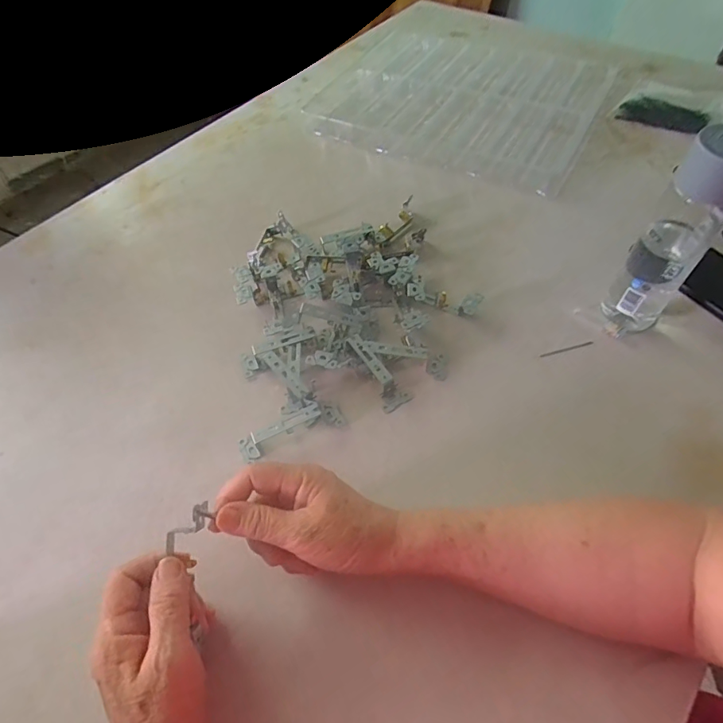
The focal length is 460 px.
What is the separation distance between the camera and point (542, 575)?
12.63 inches

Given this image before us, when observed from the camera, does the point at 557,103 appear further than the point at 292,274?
Yes

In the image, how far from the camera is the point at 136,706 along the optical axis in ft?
0.897

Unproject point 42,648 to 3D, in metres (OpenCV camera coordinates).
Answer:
(-0.257, 0.231, 0.368)

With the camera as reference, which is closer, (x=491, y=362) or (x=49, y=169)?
(x=491, y=362)

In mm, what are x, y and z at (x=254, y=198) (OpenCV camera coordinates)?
(-161, -246, 685)

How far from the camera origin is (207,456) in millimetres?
452

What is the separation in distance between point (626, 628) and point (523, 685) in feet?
0.274

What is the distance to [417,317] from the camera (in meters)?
0.499

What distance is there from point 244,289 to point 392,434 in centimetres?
24.7

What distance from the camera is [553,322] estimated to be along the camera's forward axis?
51.1cm

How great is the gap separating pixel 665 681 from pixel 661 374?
0.918 feet

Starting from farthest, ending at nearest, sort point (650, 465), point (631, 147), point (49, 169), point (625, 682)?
point (49, 169) → point (631, 147) → point (650, 465) → point (625, 682)

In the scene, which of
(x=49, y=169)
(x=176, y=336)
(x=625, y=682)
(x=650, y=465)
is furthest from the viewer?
(x=49, y=169)

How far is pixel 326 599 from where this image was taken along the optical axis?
0.367 metres

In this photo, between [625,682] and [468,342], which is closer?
[625,682]

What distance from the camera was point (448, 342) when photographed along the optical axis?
1.658ft

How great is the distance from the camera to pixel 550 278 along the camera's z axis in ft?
1.826

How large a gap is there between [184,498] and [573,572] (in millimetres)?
332

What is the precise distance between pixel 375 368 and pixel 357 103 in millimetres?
549

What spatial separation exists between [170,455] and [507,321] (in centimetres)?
38.3

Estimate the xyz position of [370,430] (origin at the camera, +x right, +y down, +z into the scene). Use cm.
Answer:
(0.9, 6.8, 44.8)

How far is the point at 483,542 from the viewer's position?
329 millimetres
